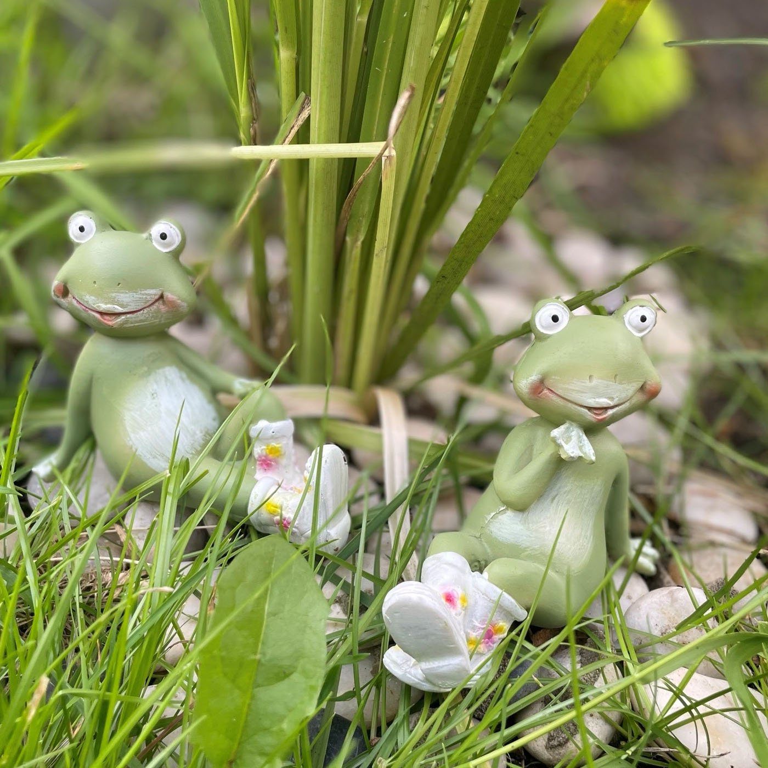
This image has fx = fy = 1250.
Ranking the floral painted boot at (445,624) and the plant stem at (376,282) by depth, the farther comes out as the plant stem.
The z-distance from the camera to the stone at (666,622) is 31 centimeters.
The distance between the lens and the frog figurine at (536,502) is 30 centimeters.
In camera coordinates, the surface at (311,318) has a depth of 35 centimeters.
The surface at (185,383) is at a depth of 32 centimeters.
